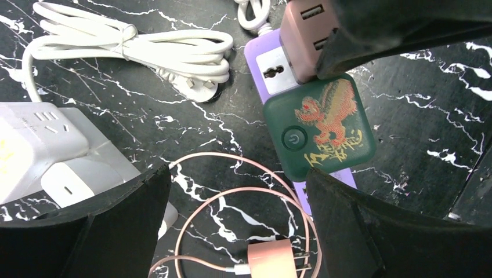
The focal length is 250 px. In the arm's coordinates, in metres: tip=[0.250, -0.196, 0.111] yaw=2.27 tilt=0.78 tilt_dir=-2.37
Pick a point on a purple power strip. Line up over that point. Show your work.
Purple power strip: pixel (263, 52)
Where the gripper would land: (245, 150)
Error right in the picture ~ 0.016 m
Error up in the picture ~ 0.082 m
Picture right, in the arm's axes = (cos(yaw), sin(yaw)) = (cos(2.27), sin(2.27)) = (-0.644, 0.765)
Picture up, in the arm's axes = (-sin(yaw), cos(yaw)) = (-0.765, -0.644)
Move = error right * picture right + error up * picture up = 0.016 * (-0.644, 0.765) + 0.082 * (-0.765, -0.644) = (-0.073, -0.041) m
New position = tip + move = (0.250, -0.196) + (-0.073, -0.041) = (0.177, -0.237) m
Length of the move = sqrt((-0.073)**2 + (-0.041)**2) = 0.084 m
Already lined up (within 0.02 m)? 0.084 >= 0.02, so no
